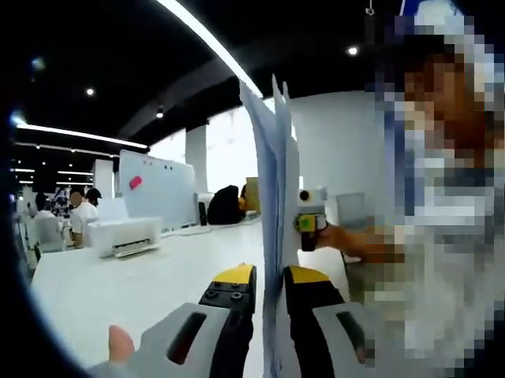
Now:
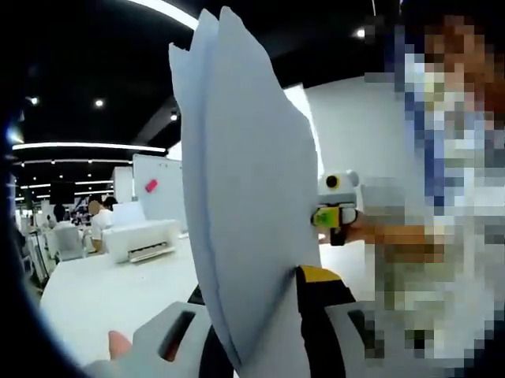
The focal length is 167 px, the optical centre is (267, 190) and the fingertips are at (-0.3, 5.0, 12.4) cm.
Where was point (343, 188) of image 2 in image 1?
[314, 201]
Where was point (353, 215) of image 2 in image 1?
[324, 223]
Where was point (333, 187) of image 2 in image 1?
[306, 200]
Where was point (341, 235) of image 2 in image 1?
[313, 240]
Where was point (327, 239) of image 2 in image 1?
[300, 245]
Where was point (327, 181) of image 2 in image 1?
[301, 195]
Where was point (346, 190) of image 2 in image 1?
[316, 203]
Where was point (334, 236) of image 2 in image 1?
[306, 242]
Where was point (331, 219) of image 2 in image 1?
[309, 224]
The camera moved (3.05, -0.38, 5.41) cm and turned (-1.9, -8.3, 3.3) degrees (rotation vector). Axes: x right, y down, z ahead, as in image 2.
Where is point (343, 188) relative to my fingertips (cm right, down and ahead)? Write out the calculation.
Match in image 1: (314, 201)
Lens distortion: small
With the camera's turn undone = (314, 201) rotated by (1.9, 8.3, -3.3) degrees = (342, 192)
Disparity in y = 192 - 188 = 4 px, too small to triangulate
Depth ≈ 28.8 cm
Right of the camera ≈ 14.2 cm
Down from the camera ≈ -0.3 cm
From the fingertips = (right, down, depth) - fingertips = (14.2, -0.3, 28.8) - (-0.3, 5.0, 12.4) = (14.5, -5.3, 16.4) cm
Between the fingers? no
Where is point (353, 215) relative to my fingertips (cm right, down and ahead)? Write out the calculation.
Match in image 1: (324, 223)
Lens distortion: small
With the camera's turn undone = (324, 223) rotated by (1.9, 8.3, -3.3) degrees = (354, 215)
Disparity in x = 354 - 353 = 1 px, too small to triangulate
Depth ≈ 25.9 cm
Right of the camera ≈ 15.0 cm
Down from the camera ≈ 4.4 cm
From the fingertips = (right, down, depth) - fingertips = (15.0, 4.4, 25.9) - (-0.3, 5.0, 12.4) = (15.3, -0.6, 13.5) cm
Between the fingers? no
